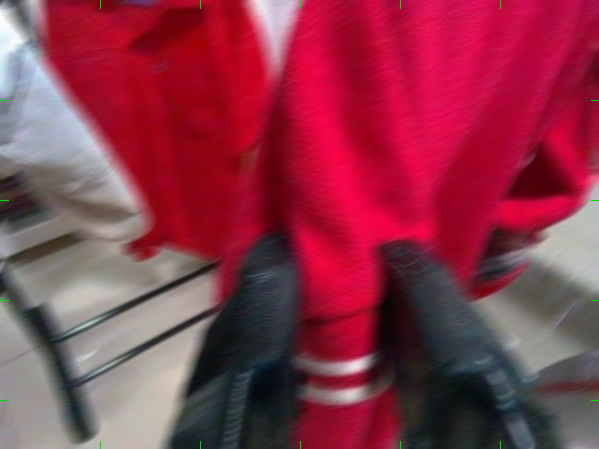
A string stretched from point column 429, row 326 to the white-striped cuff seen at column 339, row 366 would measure 2.6 cm.
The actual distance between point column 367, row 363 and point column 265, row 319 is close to 3.0 cm.
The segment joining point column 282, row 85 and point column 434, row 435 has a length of 6.6 cm.
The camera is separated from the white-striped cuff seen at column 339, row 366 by 8.2 cm.
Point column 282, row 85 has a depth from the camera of 7.7 cm.
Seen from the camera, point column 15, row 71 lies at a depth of 46.9 cm.
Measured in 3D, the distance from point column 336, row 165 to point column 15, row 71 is 53.9 cm.
